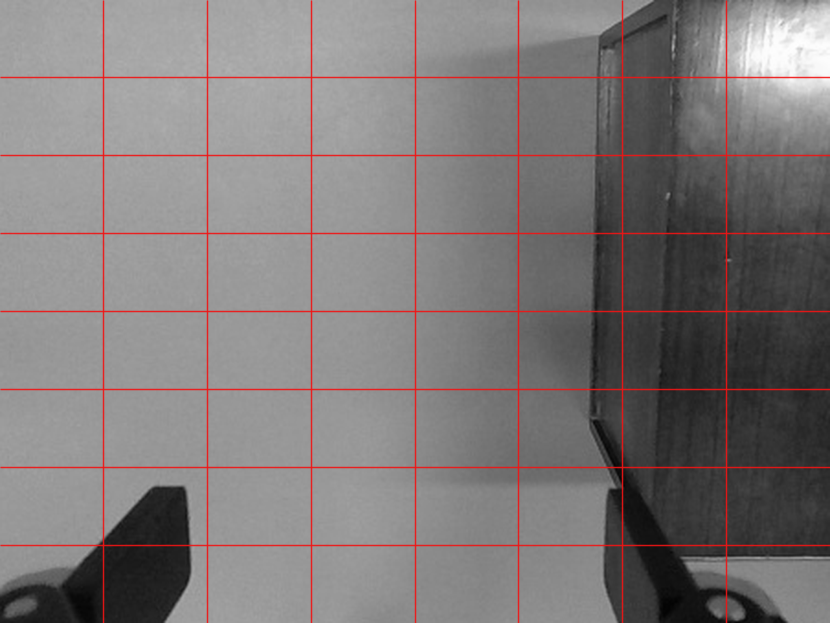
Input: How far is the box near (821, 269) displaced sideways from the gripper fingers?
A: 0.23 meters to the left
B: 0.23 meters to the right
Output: B: 0.23 meters to the right
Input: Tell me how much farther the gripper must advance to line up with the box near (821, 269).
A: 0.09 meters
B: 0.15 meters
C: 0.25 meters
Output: C: 0.25 meters
